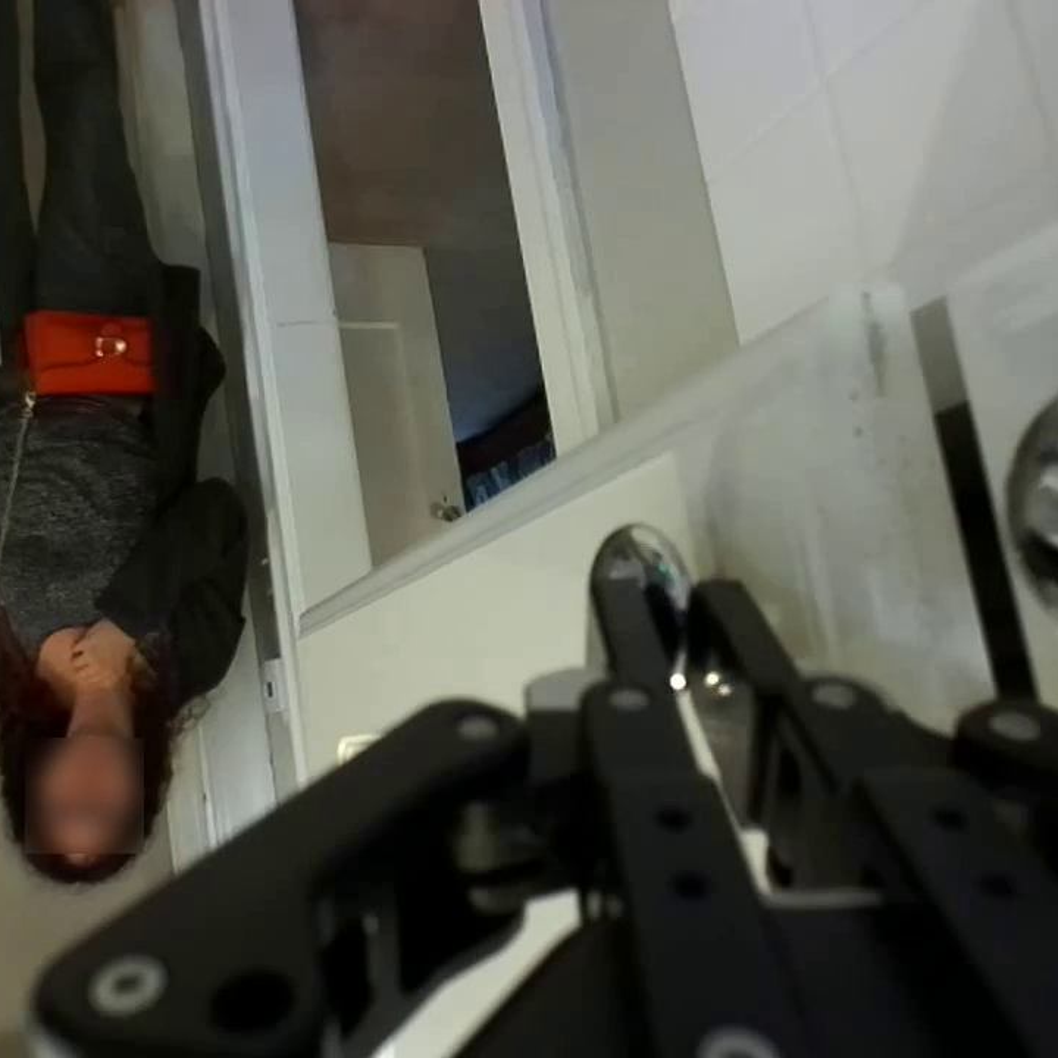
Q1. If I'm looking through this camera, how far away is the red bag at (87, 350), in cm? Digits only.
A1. 163.8

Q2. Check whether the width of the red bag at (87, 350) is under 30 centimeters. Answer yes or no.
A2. Yes.

